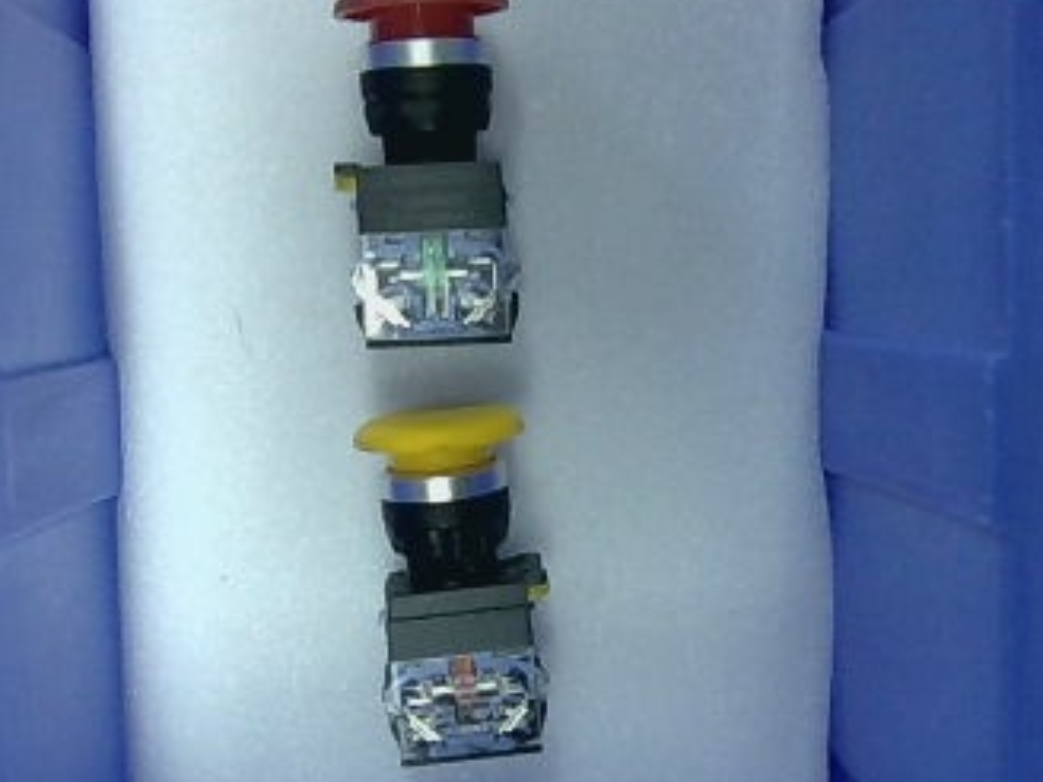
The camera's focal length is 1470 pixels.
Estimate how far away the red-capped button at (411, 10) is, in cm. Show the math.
True span ≈ 3.7 cm
Endpoints: (335, 15), (506, 4)
Apparent span = √((506 − 335)² + (15 − 4)²) = 171 px
Depth = focal length × true span / apparent span = 1470 × 3.7 / 171 = 31.8 cm
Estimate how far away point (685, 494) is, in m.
0.357
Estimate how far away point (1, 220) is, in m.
0.285
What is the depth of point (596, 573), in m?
0.358
